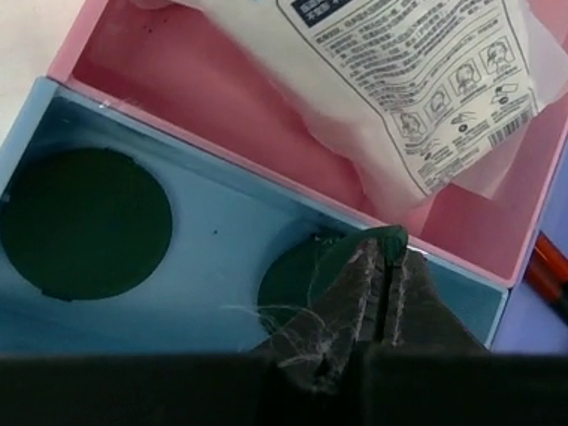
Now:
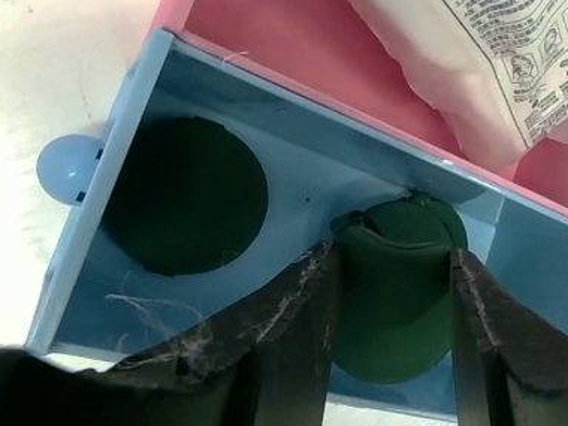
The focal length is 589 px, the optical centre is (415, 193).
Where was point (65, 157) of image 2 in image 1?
out of view
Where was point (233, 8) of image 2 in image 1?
[151, 46]
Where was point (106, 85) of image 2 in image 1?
[16, 114]
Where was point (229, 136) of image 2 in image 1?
[137, 169]
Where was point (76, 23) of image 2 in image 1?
out of view
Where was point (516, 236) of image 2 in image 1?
hidden
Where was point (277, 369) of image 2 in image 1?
on the gripper
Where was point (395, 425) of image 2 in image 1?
out of view
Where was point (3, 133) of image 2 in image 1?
out of view
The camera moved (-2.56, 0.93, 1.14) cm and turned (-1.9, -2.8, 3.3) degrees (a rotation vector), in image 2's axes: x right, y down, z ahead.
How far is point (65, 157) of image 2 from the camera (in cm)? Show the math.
Same point in image 1: out of view, so can't triangulate
Estimated depth ~ 15.1 cm
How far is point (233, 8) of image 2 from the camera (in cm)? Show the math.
Same point in image 1: (151, 46)
Lens distortion: small
Without the rotation = (151, 46) rotated by (1.9, 2.8, -3.3) degrees = (174, 43)
Disparity in x = 174 - 233 = -59 px
Pixels from centre = 174 - 415 = -241 px
Depth = (focal length * move right - pixels from centre * move ahead) / disparity = (589 * (-2.56) - (-241) * 1.14) / (-59) = (-1507.84 - (-274.74)) / (-59) = -1233.1 / (-59) = 20.9 cm
